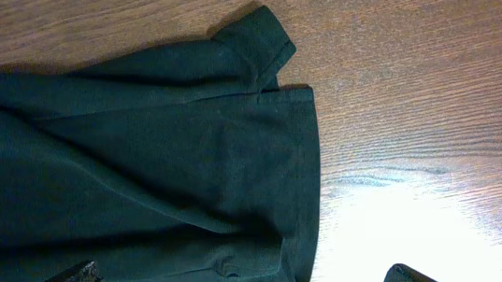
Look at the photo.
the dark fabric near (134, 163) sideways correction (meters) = 0.093 to the left
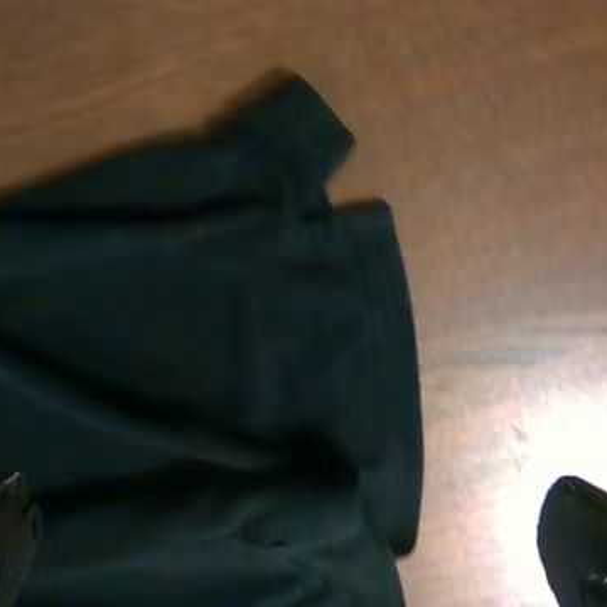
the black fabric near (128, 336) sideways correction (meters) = 0.077 to the left
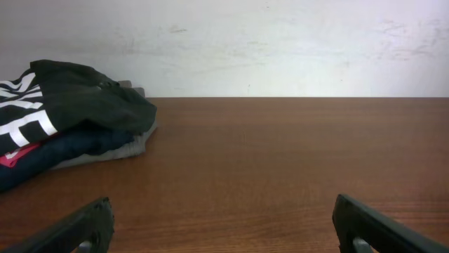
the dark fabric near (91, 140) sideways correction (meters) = 0.201 to the left
